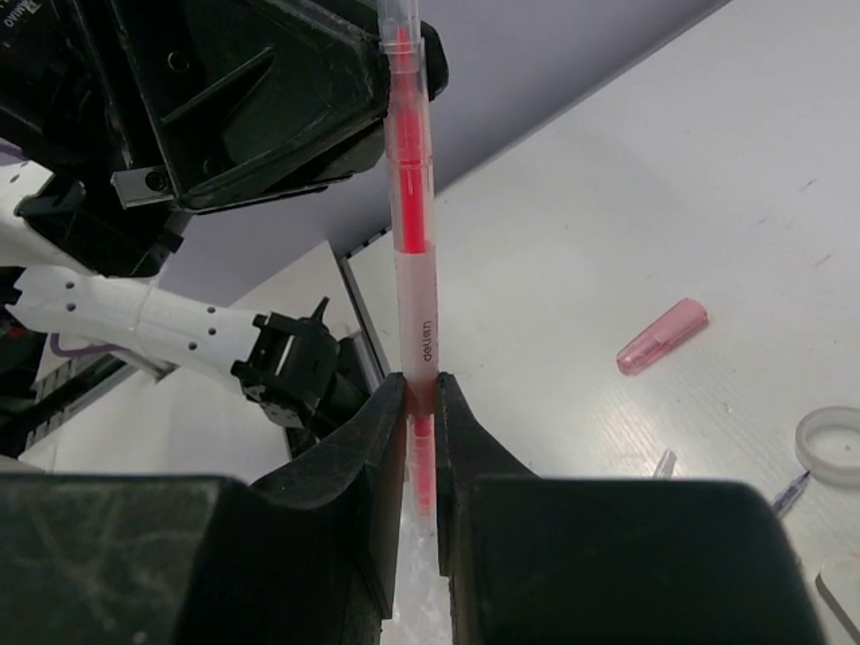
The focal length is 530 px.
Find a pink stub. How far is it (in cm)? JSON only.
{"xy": [685, 319], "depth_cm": 44.3}
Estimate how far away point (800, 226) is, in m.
0.45
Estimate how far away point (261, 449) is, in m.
0.59
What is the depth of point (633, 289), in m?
0.49
